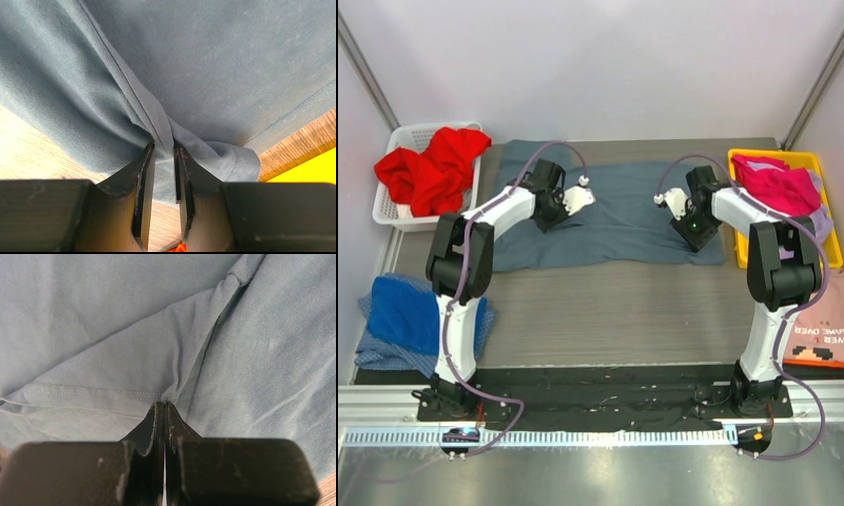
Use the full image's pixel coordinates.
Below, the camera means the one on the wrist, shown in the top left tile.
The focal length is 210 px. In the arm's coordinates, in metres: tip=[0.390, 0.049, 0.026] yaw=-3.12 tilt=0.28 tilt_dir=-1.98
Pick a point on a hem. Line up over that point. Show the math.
Hem: pixel (162, 128)
Going straight down, the gripper lands at: (164, 148)
Offset right in the picture ≈ -0.001 m
Offset up in the picture ≈ 0.017 m
Picture right, in the arm's axes = (cos(yaw), sin(yaw)) = (cos(-3.12), sin(-3.12)) = (-1.000, -0.022)
Picture up, in the arm's axes = (-sin(yaw), cos(yaw)) = (0.022, -1.000)
Move = offset right * picture right + offset up * picture up = -0.001 * (-1.000, -0.022) + 0.017 * (0.022, -1.000) = (0.001, -0.017) m
Goal = tip + move = (0.390, 0.049) + (0.001, -0.017) = (0.391, 0.032) m
Distance to move = sqrt(0.001^2 + (-0.017)^2) = 0.017 m
Lined up already (within 0.02 m)? 0.017 < 0.02, so yes
